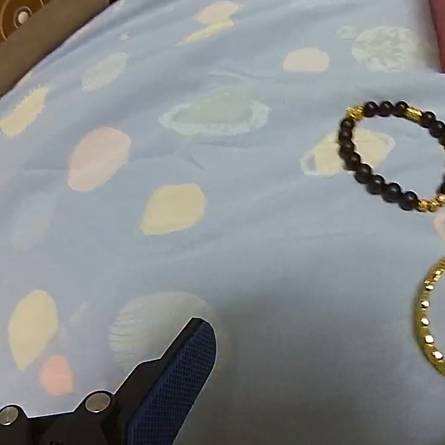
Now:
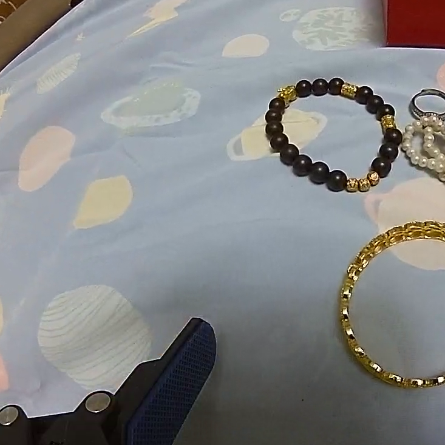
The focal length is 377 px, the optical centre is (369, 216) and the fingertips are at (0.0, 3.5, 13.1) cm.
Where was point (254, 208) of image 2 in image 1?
[332, 223]
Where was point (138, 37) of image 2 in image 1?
[195, 43]
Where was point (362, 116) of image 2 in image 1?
[426, 140]
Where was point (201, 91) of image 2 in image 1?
[269, 105]
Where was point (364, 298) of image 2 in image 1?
[439, 308]
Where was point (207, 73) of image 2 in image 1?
[271, 86]
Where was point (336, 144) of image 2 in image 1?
[403, 165]
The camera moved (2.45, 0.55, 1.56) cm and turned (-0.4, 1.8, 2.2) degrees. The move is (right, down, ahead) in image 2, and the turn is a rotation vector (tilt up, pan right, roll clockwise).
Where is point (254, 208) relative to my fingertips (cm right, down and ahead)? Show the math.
In image 1: (332, 223)
Lens distortion: small
Corrected for the turn = (332, 223) rotated by (0.4, -1.8, -2.2) degrees = (320, 222)
Shift in x = 320 - 254 = 66 px
Pixels from centre = 320 - 369 = -49 px
Depth = (focal length * move right - pixels from centre * move ahead) / shift = (377 * 2.45 - (-49) * 1.56) / 66 = (923.65 - (-76.44)) / 66 = 1000.09 / 66 = 15.2 cm
Right of the camera ≈ -4.8 cm
Down from the camera ≈ -0.3 cm
From the fingertips = (right, down, depth) - fingertips = (-4.8, -0.3, 15.2) - (0.0, 3.5, 13.1) = (-4.8, -3.8, 2.1) cm
Between the fingers? no
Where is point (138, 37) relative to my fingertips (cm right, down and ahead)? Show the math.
In image 1: (195, 43)
Lens distortion: too large to triangulate
Depth ≈ 20.5 cm
Right of the camera ≈ -16.1 cm
Down from the camera ≈ -12.5 cm
From the fingertips = (right, down, depth) - fingertips = (-16.1, -12.5, 20.5) - (0.0, 3.5, 13.1) = (-16.1, -16.0, 7.4) cm
Between the fingers? no
